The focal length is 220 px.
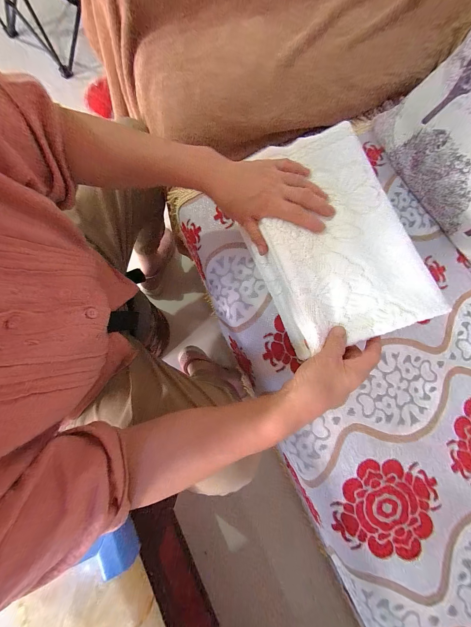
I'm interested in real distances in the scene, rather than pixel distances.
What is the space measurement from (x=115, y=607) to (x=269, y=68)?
911 millimetres

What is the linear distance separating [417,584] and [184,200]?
30.13 inches

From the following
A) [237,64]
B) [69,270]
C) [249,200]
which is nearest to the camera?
[69,270]

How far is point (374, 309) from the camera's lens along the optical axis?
294mm

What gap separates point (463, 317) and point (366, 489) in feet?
1.201

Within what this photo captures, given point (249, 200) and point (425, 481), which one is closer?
point (249, 200)

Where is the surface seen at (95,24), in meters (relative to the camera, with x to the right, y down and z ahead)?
(-0.295, -0.607, 0.455)

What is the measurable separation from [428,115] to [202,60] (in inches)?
18.10

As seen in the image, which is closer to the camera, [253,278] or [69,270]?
[69,270]

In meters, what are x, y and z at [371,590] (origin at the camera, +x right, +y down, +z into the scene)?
(0.207, 0.424, 0.339)

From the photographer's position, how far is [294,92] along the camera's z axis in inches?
18.51

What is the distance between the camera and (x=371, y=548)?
34.6 cm

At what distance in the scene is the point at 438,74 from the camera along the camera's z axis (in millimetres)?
399

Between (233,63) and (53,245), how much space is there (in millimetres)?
543

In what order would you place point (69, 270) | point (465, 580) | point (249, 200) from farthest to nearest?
point (465, 580) → point (249, 200) → point (69, 270)

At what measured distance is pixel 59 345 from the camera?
0.211 m

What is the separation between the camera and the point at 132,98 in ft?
1.539

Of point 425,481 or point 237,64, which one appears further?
point 237,64

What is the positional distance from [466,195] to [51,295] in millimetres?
644

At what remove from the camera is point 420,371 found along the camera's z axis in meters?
0.397

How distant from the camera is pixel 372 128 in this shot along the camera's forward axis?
509 mm

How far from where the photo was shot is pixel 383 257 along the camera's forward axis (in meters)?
0.302

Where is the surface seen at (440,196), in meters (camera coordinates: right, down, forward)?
(0.388, -0.222, 0.417)
